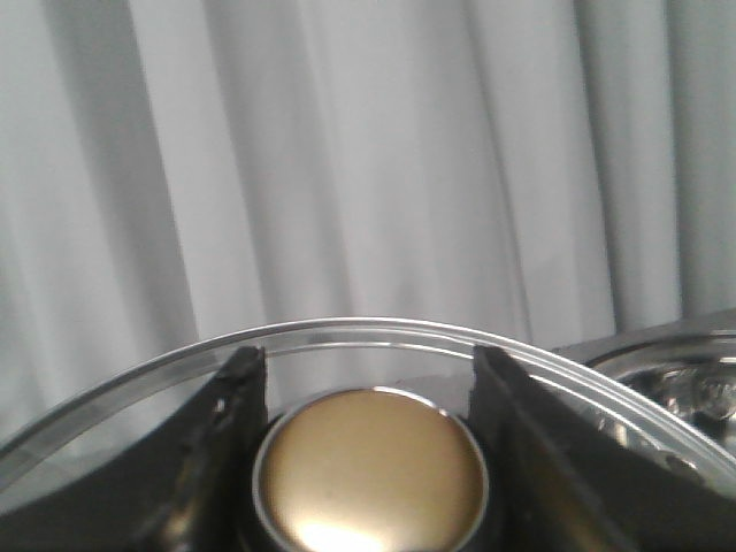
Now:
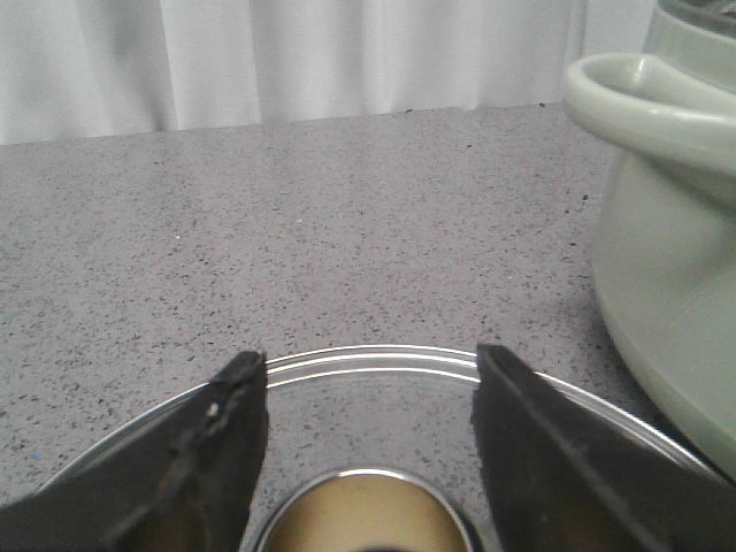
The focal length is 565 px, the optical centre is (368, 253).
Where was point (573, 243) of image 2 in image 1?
hidden
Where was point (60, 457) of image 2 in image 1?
out of view
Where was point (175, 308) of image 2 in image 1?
out of view
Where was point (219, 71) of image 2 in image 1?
hidden
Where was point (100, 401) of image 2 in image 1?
out of view
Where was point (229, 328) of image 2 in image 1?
out of view
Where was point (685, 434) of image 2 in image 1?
out of view
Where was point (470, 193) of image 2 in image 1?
hidden
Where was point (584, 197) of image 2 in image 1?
hidden
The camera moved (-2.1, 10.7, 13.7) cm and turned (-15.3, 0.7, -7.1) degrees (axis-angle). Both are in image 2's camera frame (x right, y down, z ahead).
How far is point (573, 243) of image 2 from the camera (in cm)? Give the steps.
Match in image 1: hidden, so can't triangulate
Estimated depth ≈ 32.4 cm
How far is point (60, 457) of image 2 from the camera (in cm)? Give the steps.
Match in image 1: out of view, so can't triangulate
Estimated depth ≈ 20.9 cm
